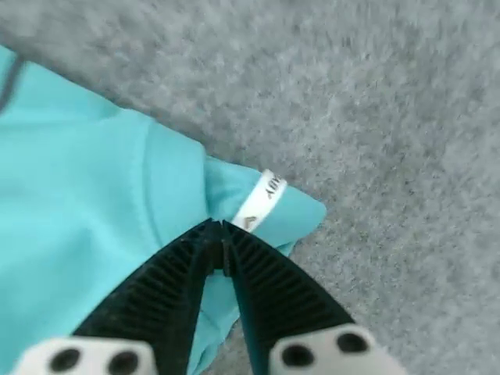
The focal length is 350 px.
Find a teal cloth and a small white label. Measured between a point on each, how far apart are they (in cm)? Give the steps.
Teal cloth: pixel (86, 203), depth ≈ 12.8 cm
Small white label: pixel (262, 199), depth ≈ 13.3 cm
Difference across the image ≈ 6.3 cm
Depth difference = 13.3 - 12.8 = 0.5 cm
Distance = sqrt(difference across the image^2 + depth difference^2) = sqrt(6.3^2 + 0.5^2) = 6.3 cm
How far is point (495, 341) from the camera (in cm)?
22.0
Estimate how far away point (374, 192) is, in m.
0.17
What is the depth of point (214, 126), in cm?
14.2
